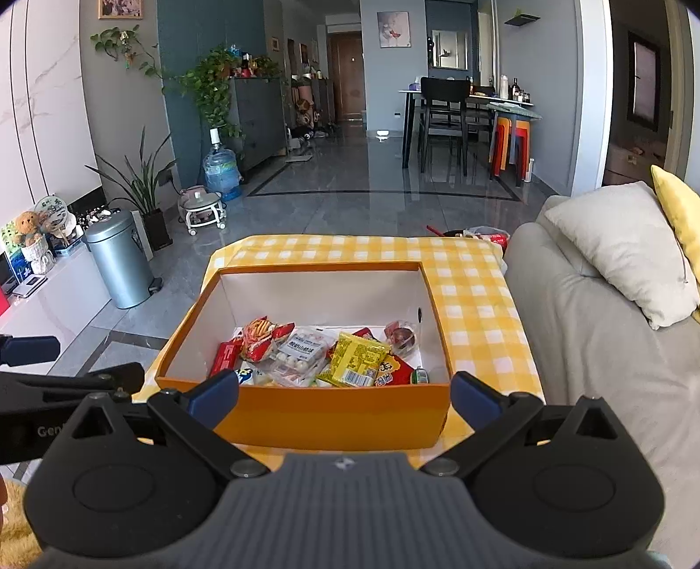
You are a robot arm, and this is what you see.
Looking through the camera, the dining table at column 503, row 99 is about 96 inches away.
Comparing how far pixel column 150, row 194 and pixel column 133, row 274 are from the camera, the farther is pixel column 150, row 194.
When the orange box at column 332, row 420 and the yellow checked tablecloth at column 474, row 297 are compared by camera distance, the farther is the yellow checked tablecloth.
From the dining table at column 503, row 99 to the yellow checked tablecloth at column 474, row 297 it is 110 inches.
